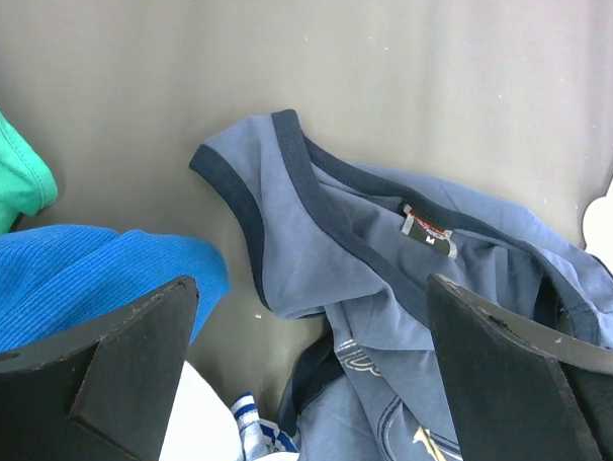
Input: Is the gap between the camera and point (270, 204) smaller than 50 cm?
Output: yes
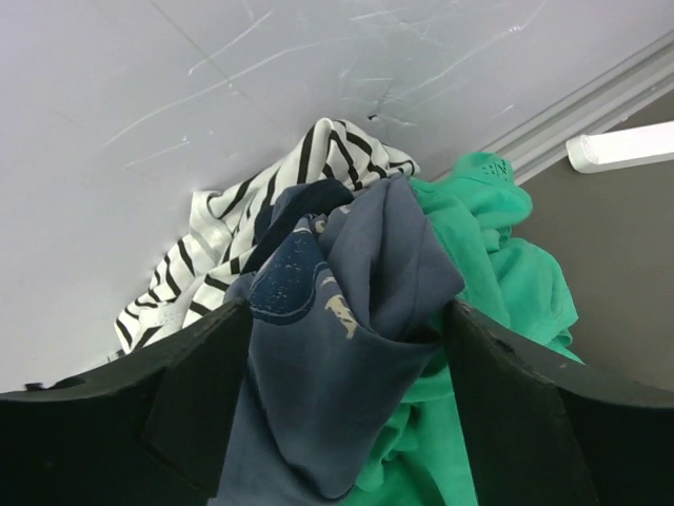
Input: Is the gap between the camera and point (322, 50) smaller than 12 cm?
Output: no
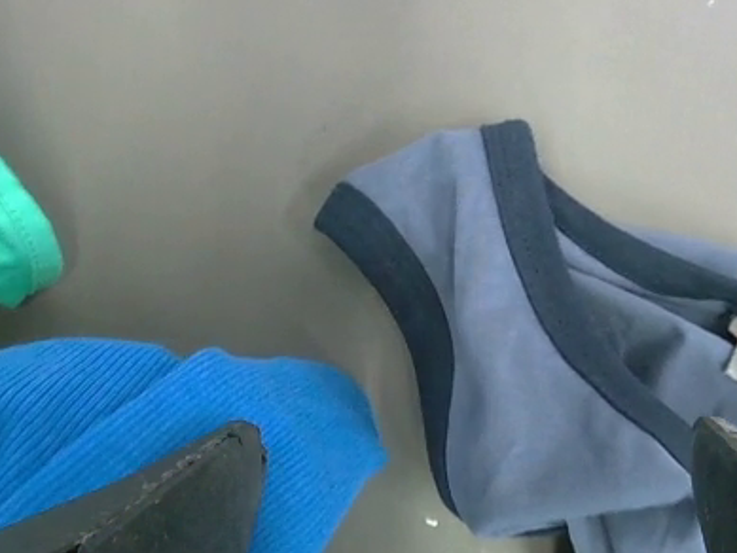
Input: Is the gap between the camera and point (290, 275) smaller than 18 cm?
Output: no
